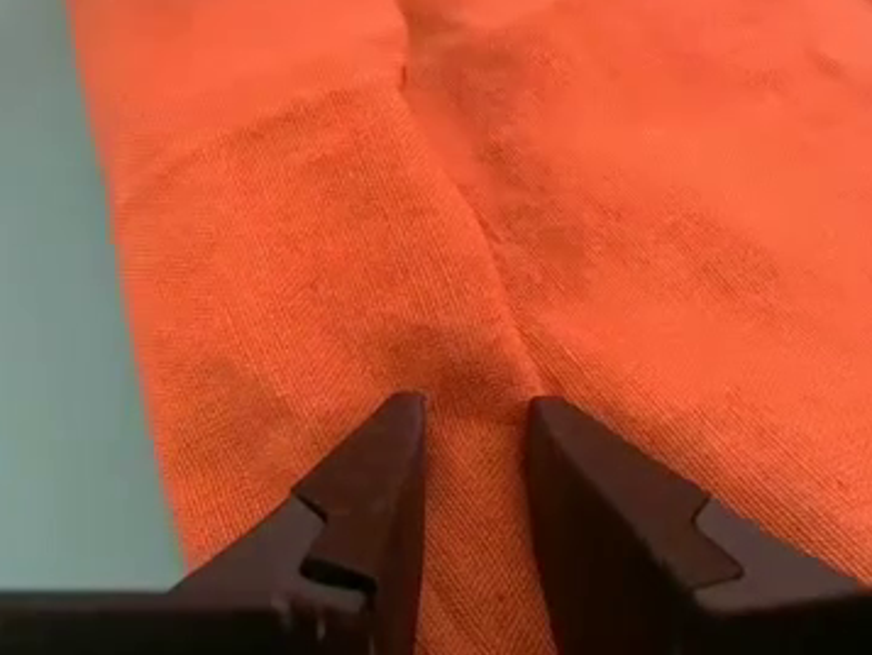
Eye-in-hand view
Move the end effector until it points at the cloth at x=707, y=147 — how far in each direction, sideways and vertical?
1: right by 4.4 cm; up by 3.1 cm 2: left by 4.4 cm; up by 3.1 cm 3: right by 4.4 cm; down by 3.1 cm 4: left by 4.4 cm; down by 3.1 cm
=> 1
